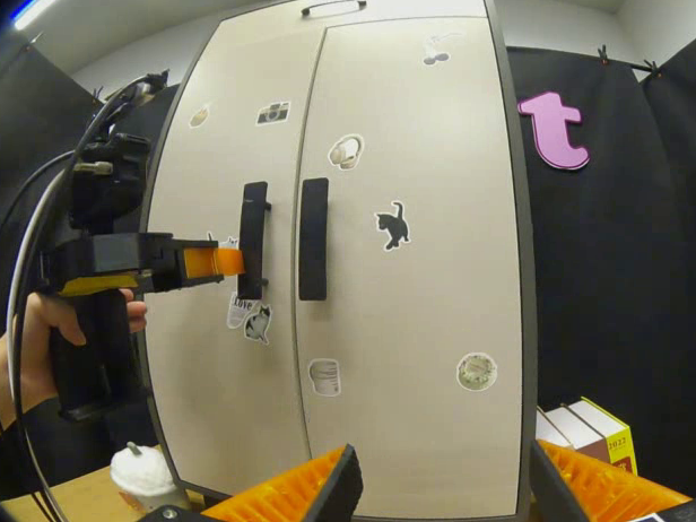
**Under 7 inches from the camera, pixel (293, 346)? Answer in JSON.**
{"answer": false}

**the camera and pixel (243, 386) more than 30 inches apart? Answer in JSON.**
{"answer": false}

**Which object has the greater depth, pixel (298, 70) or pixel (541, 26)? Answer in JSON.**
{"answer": "pixel (541, 26)"}

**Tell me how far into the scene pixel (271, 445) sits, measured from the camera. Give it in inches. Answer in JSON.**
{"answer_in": 15.4}

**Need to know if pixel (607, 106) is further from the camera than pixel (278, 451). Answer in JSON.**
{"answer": true}

